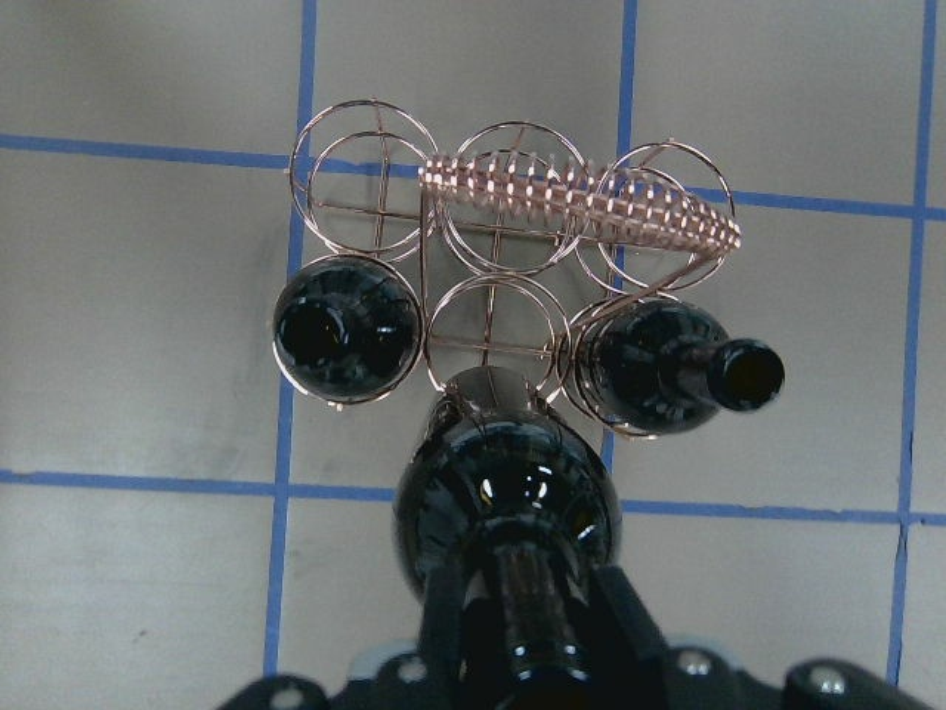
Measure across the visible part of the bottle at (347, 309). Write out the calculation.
True size ≈ 7.7 cm
Opposite edges: (347, 255), (347, 403)
Apparent size = 403 - 255 = 148 px
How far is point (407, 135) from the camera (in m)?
0.499
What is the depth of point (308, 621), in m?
0.501
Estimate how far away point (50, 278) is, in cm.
48.5
